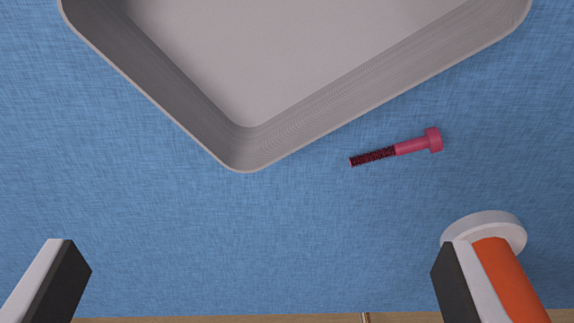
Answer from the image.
What's the distance to the spot at pixel (470, 165) from the camera position? Use cm. A rough figure will do.
37
Pick the farther one: the bolt at (403, 147) or the spot at pixel (378, 41).
bolt at (403, 147)
Say the depth of the spot at pixel (221, 30). Use cm. A rough figure will do.
27
am i right that the spot at pixel (437, 149) is further from camera than the spot at pixel (457, 22)
Yes.
The spot at pixel (282, 172) further away than the spot at pixel (74, 4)?
Yes.
